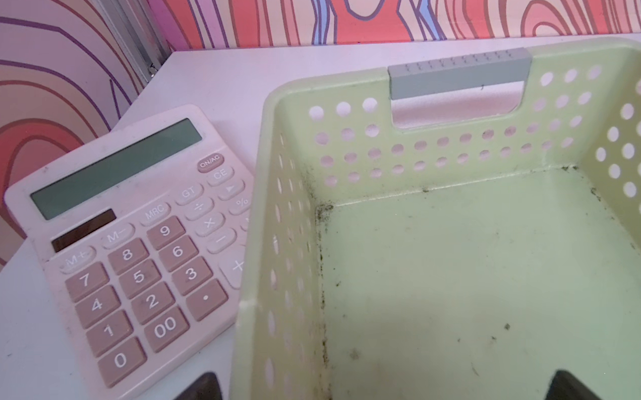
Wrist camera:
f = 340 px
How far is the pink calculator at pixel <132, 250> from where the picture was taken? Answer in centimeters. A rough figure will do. 22 centimetres
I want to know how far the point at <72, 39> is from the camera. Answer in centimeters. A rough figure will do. 38 centimetres
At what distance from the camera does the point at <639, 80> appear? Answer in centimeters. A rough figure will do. 16 centimetres
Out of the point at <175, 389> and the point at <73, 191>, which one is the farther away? The point at <73, 191>
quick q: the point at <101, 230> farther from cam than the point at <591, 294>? Yes
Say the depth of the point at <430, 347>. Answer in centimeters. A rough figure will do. 16 centimetres
